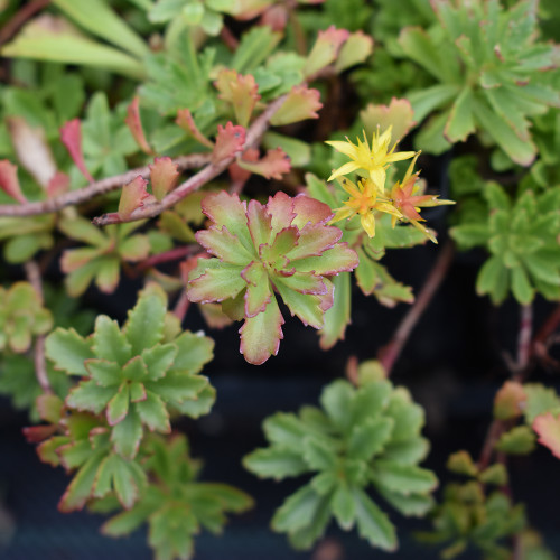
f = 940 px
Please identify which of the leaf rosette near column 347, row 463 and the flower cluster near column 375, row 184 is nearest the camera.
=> flower cluster
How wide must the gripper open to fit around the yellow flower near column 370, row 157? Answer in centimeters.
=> 1.5
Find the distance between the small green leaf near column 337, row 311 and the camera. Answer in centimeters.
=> 19.6
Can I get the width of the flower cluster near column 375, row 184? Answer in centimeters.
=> 2.5
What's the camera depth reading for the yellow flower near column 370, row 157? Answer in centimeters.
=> 16.9
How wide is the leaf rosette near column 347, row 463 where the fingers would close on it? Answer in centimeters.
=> 4.0
